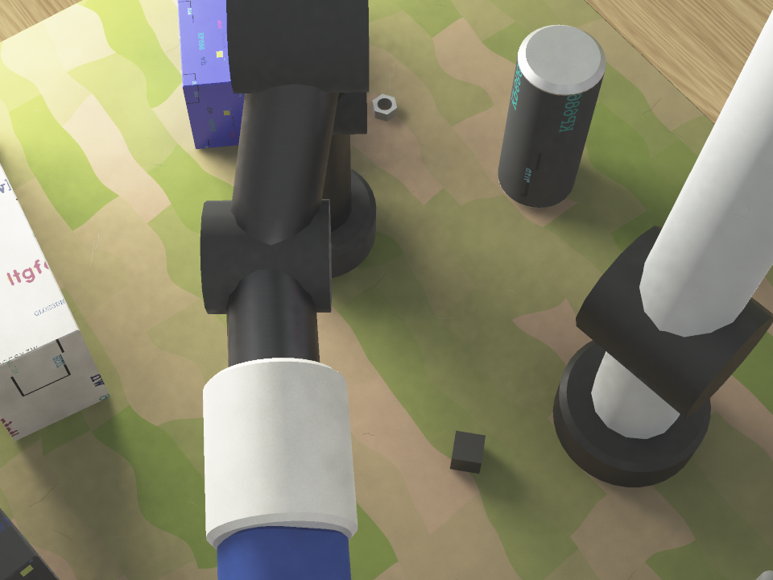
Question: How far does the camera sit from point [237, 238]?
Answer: 598 millimeters

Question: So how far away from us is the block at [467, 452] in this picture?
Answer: 735 millimeters

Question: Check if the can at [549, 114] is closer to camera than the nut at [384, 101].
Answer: yes

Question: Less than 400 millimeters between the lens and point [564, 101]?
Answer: no

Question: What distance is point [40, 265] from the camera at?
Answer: 704 millimeters

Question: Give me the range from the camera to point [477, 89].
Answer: 886 millimeters

